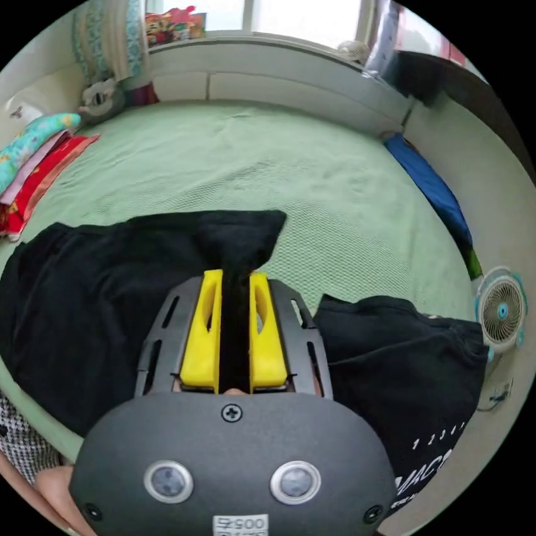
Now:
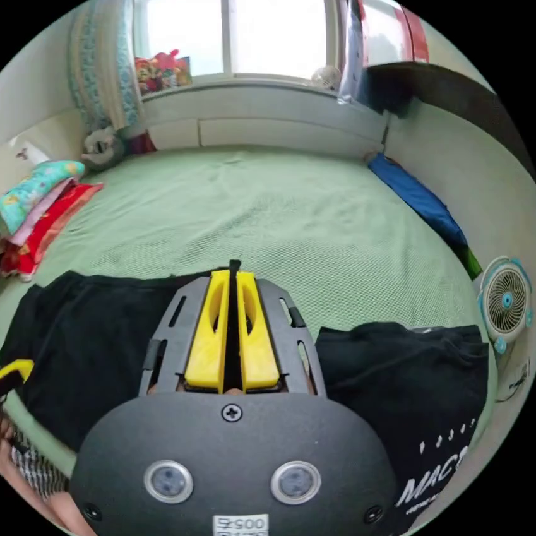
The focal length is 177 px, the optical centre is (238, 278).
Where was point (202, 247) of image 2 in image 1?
[199, 197]
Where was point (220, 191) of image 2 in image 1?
[225, 143]
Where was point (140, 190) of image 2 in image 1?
[138, 140]
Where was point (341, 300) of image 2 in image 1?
[345, 269]
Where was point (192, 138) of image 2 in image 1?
[199, 91]
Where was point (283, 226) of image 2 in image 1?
[290, 184]
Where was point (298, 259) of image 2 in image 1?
[303, 220]
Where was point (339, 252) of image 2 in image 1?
[348, 220]
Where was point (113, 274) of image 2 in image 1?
[101, 223]
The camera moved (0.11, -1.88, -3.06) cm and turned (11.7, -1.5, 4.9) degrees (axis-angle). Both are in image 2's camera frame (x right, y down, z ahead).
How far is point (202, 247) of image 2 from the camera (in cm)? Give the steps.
Match in image 1: (199, 197)
Lens distortion: too large to triangulate
Depth ~ 42.7 cm
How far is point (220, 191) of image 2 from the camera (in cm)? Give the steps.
Match in image 1: (225, 143)
Lens distortion: too large to triangulate
Depth ~ 61.0 cm
